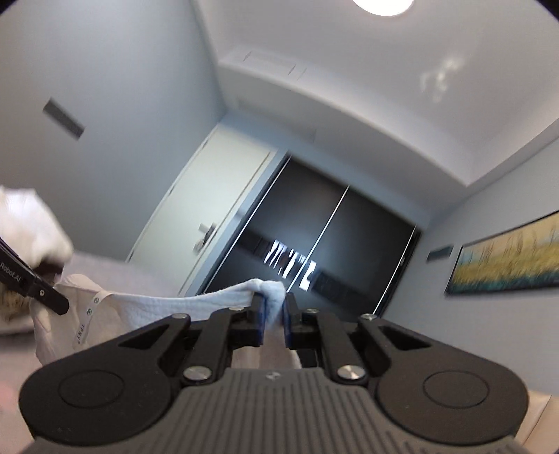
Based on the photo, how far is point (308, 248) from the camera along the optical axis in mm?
2733

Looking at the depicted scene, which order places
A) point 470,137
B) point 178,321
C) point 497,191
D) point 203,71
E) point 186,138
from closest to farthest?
1. point 178,321
2. point 497,191
3. point 470,137
4. point 203,71
5. point 186,138

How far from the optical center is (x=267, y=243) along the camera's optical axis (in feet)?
9.106

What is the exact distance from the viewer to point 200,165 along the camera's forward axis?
2.929m

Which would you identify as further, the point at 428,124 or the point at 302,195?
the point at 302,195

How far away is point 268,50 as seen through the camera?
2.109 metres

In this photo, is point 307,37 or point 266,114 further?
point 266,114

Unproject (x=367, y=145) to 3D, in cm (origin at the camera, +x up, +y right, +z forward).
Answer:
(84.5, 86.1, 226.4)

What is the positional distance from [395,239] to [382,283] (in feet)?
1.697

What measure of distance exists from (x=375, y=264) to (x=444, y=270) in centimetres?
92.7

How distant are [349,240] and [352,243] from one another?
4.3 centimetres

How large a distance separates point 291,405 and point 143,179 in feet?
9.069

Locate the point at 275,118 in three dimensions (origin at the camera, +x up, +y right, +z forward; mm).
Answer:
(1295, -4, 2715)

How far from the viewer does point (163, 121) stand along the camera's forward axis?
218.8cm

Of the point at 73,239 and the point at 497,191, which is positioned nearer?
the point at 497,191

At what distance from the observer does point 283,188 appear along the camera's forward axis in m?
2.889

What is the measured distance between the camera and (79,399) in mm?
36

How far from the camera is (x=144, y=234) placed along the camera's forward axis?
2.808 m

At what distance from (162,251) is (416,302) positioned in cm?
262.4

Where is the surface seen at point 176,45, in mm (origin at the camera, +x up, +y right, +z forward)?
(1648, -860, 1711)

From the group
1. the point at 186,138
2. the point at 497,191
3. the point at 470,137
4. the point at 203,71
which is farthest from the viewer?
the point at 186,138

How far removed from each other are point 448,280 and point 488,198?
0.724 meters

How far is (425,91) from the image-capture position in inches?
63.45
